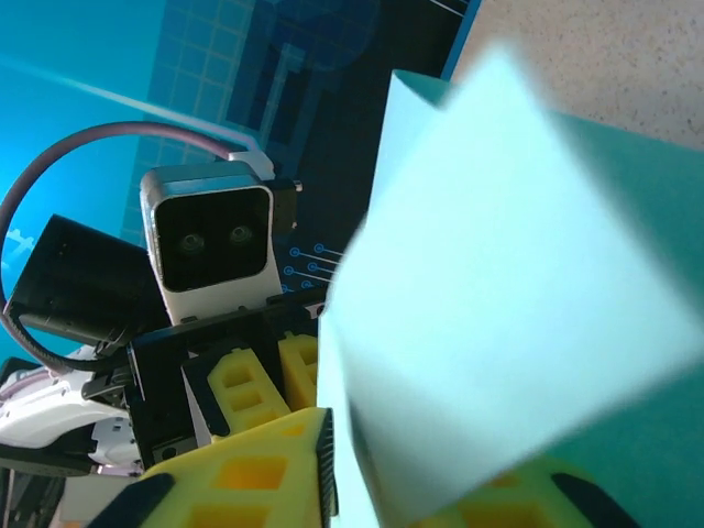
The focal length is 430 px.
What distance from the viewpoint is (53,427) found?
14.73 inches

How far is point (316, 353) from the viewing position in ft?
0.543

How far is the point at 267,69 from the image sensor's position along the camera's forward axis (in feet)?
2.097

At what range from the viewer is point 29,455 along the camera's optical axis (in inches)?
16.12

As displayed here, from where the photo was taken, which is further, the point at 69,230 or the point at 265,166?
the point at 69,230

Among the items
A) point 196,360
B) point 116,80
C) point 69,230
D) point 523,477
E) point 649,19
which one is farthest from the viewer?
point 116,80

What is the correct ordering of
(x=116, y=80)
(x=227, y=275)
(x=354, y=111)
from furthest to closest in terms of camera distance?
(x=354, y=111) > (x=116, y=80) > (x=227, y=275)

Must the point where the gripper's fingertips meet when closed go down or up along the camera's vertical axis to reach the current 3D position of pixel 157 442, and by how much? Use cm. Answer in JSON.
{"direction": "down", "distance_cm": 3.6}

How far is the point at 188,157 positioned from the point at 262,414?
1.888ft

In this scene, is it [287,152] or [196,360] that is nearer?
[196,360]

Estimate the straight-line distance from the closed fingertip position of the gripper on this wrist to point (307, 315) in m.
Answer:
0.091

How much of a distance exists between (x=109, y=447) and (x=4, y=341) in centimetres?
23.7

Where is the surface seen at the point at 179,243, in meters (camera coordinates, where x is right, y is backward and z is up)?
(-0.063, -0.156, 0.009)

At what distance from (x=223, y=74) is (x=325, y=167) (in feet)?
0.670

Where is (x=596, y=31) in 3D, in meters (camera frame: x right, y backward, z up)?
(0.222, -0.390, 0.217)

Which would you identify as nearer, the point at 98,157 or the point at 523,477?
the point at 523,477

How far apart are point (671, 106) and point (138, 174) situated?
24.68 inches

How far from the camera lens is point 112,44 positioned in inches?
22.74

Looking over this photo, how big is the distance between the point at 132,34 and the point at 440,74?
457 millimetres

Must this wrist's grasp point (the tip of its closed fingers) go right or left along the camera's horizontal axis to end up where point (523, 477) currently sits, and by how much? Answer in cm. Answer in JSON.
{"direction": "right", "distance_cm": 2.3}

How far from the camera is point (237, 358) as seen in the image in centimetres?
15.7

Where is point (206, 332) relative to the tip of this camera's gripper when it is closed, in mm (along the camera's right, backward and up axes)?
(-60, -78, 9)

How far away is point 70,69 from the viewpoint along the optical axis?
0.572m

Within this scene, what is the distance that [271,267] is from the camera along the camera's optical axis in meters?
0.183

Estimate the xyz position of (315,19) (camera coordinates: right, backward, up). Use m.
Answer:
(-0.057, -0.627, 0.366)

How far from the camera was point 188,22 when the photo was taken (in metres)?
0.595

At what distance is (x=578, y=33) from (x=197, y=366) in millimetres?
459
